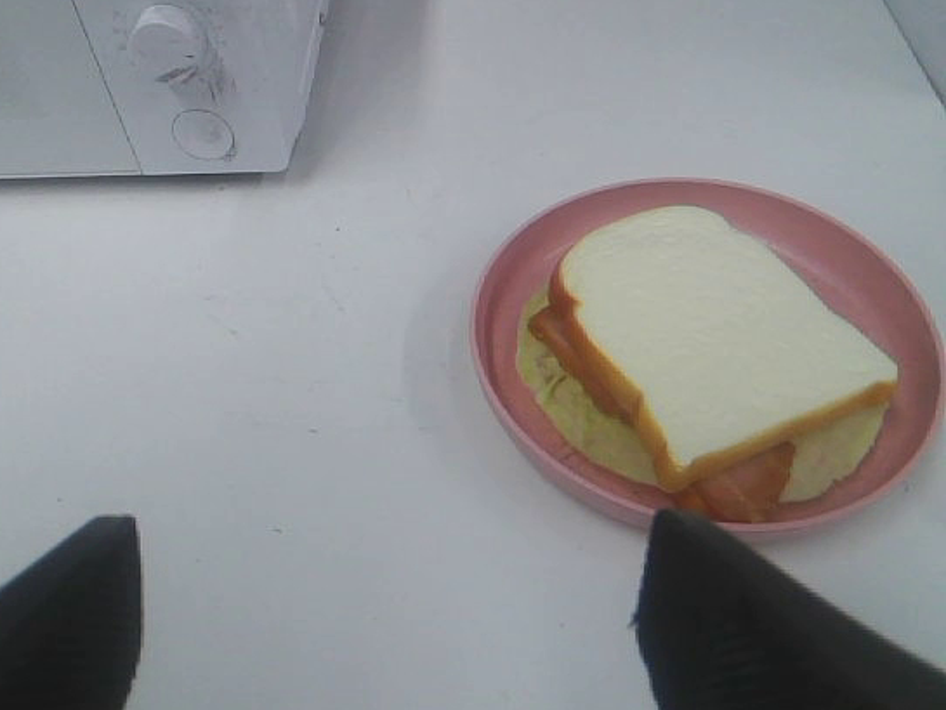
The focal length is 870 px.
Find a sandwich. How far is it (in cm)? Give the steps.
Location: (681, 356)
Edge pixels: (568, 252), (827, 489)
Size in the image = √((827 − 568)² + (489 − 252)²) = 351 px
Real size ≈ 15.0 cm
Depth = focal length × real size ÷ size in the image = 870 × 15.0 ÷ 351 = 37.2 cm
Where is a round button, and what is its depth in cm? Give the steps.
Location: (200, 131)
Edge pixels: (174, 134), (233, 134)
Size in the image = 233 − 174 = 59 px
Real size ≈ 3.5 cm
Depth = focal length × real size ÷ size in the image = 870 × 3.5 ÷ 59 = 51.6 cm
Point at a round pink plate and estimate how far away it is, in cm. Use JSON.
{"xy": [835, 261], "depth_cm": 44.0}
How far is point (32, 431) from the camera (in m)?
0.44
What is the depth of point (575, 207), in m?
0.47
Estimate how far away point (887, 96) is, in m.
0.55
